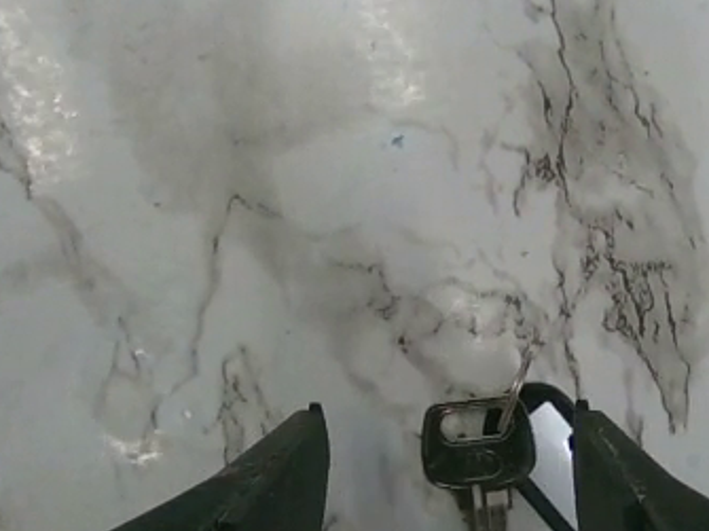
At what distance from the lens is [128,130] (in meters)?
0.18

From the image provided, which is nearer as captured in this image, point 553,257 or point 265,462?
point 265,462

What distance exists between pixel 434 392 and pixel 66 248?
81 millimetres

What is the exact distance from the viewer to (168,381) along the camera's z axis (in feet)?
0.59

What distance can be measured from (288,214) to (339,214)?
1.1 centimetres

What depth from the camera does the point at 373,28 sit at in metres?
0.18

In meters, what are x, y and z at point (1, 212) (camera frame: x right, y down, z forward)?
(-0.069, -0.010, 0.178)

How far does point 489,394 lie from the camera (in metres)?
0.18

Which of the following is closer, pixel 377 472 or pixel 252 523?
pixel 252 523

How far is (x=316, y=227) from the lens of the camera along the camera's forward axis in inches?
7.07

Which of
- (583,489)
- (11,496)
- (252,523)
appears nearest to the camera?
(252,523)

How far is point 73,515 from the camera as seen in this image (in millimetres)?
178

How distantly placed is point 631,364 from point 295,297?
0.08m

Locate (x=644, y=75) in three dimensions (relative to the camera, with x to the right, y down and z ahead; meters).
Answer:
(0.065, -0.043, 0.181)

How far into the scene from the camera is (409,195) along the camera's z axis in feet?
0.59

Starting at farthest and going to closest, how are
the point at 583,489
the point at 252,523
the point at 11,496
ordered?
the point at 11,496, the point at 583,489, the point at 252,523

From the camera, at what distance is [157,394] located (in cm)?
17.9

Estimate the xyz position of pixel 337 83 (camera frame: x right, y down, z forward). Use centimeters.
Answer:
(-0.3, -3.8, 18.0)

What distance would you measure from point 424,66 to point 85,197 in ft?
0.24

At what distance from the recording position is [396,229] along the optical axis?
0.18m

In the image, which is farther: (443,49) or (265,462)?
(443,49)

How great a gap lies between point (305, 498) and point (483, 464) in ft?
0.19

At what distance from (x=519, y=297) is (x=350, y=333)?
0.04 metres
